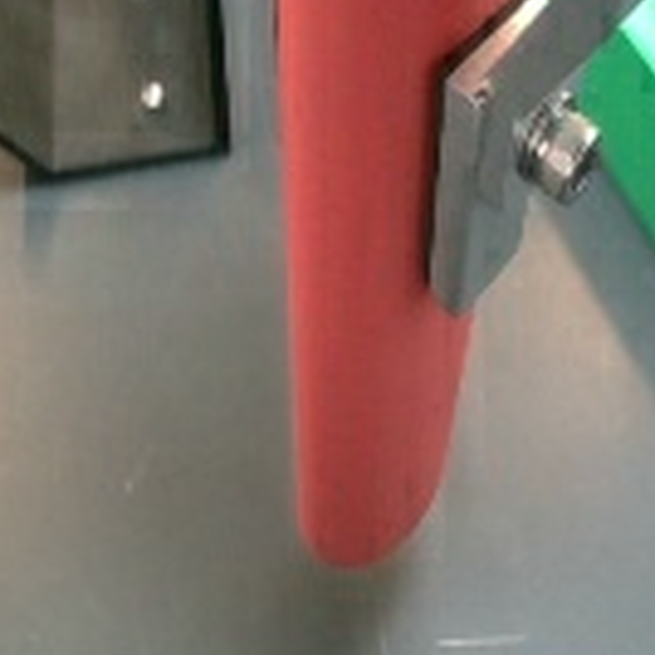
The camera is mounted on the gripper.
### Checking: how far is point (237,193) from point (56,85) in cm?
About 9.6 cm.

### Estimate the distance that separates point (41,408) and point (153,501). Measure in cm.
About 5.3 cm.

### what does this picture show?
a close-up of a long red piece with a rounded end next to a metal bracket and bolt, over a plain grey surface.

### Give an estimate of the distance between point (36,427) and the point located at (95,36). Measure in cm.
About 16.2 cm.

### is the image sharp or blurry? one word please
blurry

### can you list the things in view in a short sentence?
there's a red round-ended piece, a grey metal bracket with a bolt, a dark panel with a shiny dot, something green at the edge and a grey surface.

